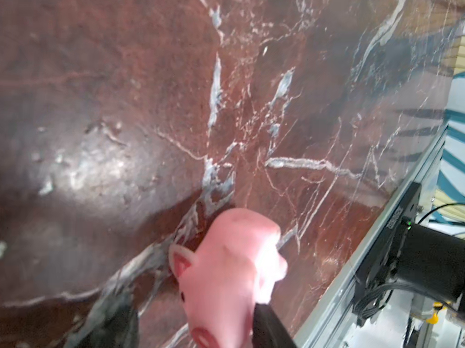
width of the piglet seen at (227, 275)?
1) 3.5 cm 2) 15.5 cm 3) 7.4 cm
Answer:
1) 3.5 cm
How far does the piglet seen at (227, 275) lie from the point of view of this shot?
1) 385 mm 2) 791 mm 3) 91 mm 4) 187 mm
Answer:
3) 91 mm
